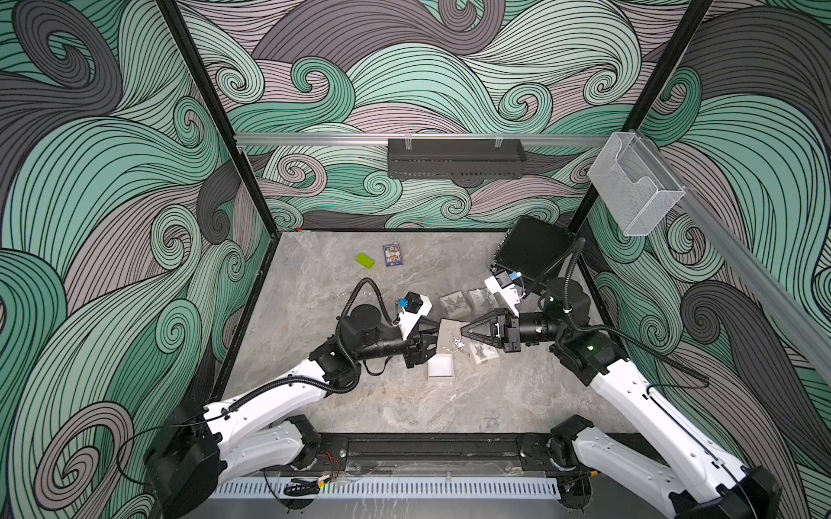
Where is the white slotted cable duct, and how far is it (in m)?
(533, 487), 0.713 m
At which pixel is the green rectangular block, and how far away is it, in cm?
(362, 258), 112.0 cm
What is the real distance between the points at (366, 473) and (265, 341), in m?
0.47
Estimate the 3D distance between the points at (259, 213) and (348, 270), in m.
0.41
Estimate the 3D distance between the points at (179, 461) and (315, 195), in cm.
88.8
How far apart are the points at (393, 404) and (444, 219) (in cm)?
70.3
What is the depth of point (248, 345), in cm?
93.1
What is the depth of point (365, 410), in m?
0.82
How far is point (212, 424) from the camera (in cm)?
42.7
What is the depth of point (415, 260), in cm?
114.1
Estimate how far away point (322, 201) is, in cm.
116.6
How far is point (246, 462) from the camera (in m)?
0.51
